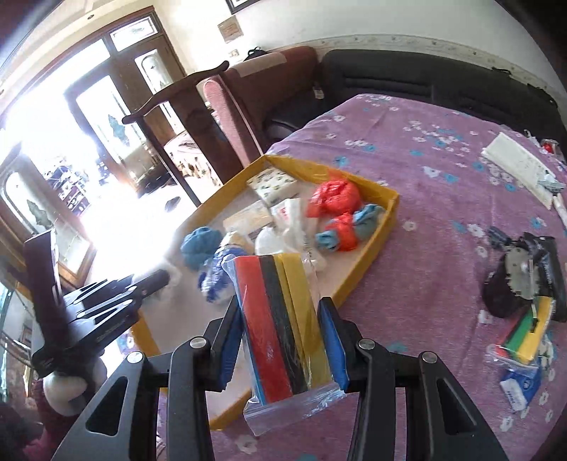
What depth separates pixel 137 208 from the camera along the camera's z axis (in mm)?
2309

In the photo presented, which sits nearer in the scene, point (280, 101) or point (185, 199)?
point (280, 101)

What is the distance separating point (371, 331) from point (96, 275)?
272.7cm

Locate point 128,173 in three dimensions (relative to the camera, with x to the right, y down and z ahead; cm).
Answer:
(-208.1, -98.1, 234.4)

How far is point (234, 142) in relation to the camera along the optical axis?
129.3 cm

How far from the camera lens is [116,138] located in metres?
1.982

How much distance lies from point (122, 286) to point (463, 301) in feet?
1.189

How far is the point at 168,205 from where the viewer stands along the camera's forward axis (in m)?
1.993

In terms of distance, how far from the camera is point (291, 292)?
0.115 m

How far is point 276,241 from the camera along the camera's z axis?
0.716 ft

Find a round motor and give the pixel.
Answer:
[521,277]

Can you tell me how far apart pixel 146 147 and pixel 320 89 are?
242.4cm

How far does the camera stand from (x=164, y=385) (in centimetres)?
6.0

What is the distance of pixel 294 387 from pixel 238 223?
22.5 centimetres

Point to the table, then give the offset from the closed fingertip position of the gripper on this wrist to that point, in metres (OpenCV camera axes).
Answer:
(443,198), offset (0.222, -0.099, 0.103)

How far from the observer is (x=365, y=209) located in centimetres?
21.7

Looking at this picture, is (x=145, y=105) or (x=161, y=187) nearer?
(x=145, y=105)

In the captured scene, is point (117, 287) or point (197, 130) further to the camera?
point (197, 130)

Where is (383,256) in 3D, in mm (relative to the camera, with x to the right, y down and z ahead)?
(113, 13, 219)
